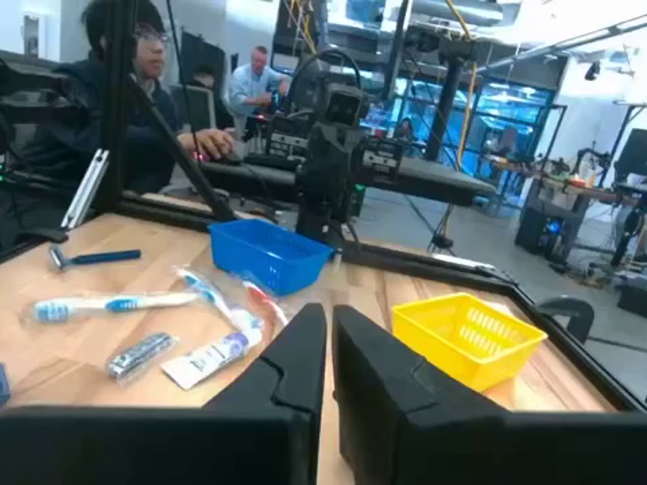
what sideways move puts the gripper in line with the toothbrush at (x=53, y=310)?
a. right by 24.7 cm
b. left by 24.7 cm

b.

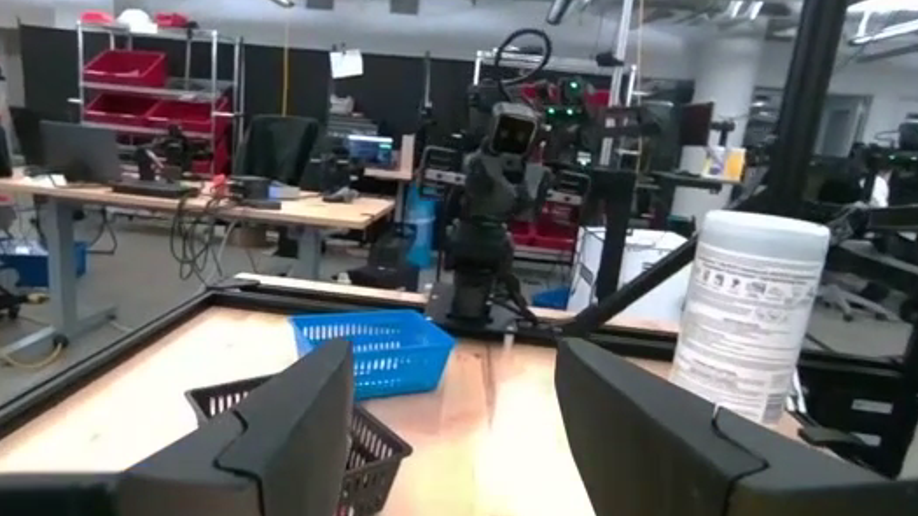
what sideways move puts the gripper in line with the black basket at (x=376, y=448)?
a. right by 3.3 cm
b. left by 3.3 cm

b.

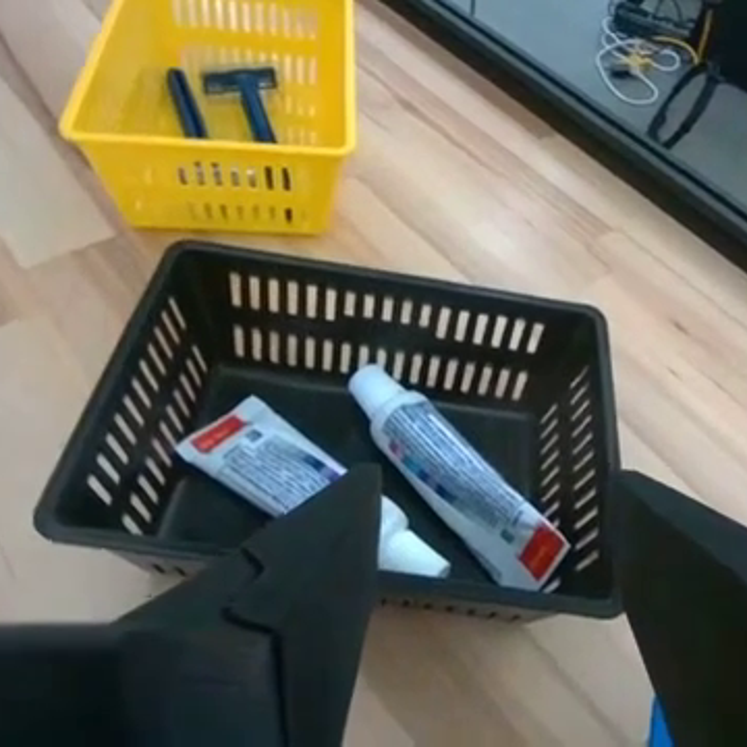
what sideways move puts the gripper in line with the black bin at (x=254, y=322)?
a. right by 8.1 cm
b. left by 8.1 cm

b.

